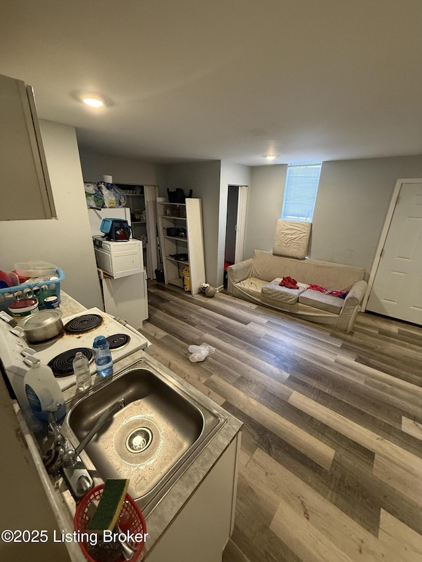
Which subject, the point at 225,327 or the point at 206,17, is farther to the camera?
the point at 225,327

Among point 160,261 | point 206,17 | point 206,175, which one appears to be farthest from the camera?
point 160,261

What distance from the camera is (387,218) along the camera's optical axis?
3.13 metres

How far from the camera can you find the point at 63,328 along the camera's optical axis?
1351 millimetres

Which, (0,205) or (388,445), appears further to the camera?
(388,445)

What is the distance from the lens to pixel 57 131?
194 cm

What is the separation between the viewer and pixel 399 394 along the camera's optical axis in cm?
206

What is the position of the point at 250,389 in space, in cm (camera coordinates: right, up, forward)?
(39, -105, 206)

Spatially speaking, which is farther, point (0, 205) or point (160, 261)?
point (160, 261)

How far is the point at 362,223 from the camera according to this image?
3.34 meters

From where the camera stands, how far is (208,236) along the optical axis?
398 centimetres

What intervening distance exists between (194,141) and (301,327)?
280cm

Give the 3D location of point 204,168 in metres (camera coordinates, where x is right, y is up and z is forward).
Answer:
(-0.12, 1.96, 3.72)

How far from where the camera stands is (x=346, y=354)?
101 inches

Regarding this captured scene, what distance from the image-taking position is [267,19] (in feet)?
2.48

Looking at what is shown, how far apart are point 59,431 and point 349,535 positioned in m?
1.62

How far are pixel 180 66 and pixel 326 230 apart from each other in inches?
132

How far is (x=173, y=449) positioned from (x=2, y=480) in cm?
75

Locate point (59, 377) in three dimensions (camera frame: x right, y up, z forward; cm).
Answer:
(-72, -46, 102)

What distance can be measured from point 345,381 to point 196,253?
2907mm

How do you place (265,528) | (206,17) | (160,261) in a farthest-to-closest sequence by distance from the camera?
(160,261), (265,528), (206,17)

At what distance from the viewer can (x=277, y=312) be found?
11.6 feet

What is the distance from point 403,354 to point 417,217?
6.12 ft
